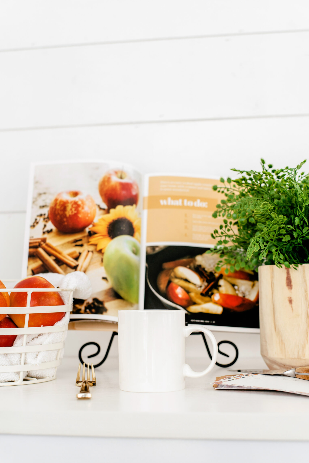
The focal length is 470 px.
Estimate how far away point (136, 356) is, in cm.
54.4
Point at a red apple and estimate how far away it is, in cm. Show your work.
Position in the image: (35, 303)
Endpoints: (17, 283), (56, 322)
Apparent span = √((56 - 17)² + (322 - 283)²) = 55 px
True span ≈ 7.1 cm
Distance = focal length · true span / apparent span = 470 · 7.1 / 55 = 60.7 cm
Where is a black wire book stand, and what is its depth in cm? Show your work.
Position in the image: (197, 332)
Endpoints: (79, 350), (238, 350)
Apparent span = 238 - 79 = 159 px
True span ≈ 24.7 cm
Distance = focal length · true span / apparent span = 470 · 24.7 / 159 = 73.0 cm
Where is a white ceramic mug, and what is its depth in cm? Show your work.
Position in the image: (156, 350)
Endpoints: (118, 335), (209, 371)
Apparent span = √((209 - 118)² + (371 - 335)²) = 98 px
True span ≈ 11.5 cm
Distance = focal length · true span / apparent span = 470 · 11.5 / 98 = 55.2 cm
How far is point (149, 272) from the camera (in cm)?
76.8
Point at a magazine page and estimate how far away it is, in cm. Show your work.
Position in the image: (87, 230)
Endpoints: (66, 162), (113, 321)
Apparent span = √((113 - 66)² + (321 - 162)²) = 166 px
True span ≈ 27.4 cm
Distance = focal length · true span / apparent span = 470 · 27.4 / 166 = 77.6 cm
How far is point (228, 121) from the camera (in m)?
0.873
